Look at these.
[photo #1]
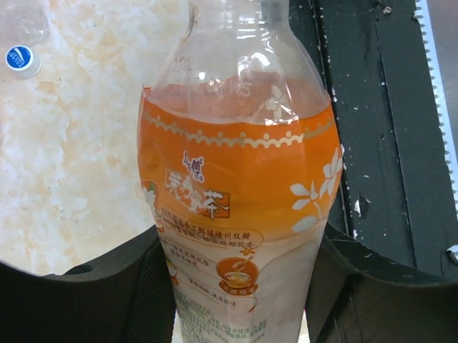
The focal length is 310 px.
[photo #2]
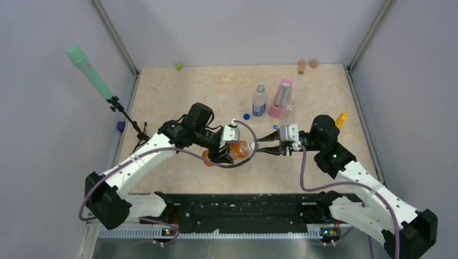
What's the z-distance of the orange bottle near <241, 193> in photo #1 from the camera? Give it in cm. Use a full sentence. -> The orange bottle near <241, 193> in photo #1 appears at a camera distance of 7.1 cm.
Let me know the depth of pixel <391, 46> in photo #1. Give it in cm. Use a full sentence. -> Seen from the camera, pixel <391, 46> in photo #1 lies at a depth of 34.5 cm.
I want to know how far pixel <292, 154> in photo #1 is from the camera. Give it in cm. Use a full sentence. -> Seen from the camera, pixel <292, 154> in photo #1 lies at a depth of 7.0 cm.
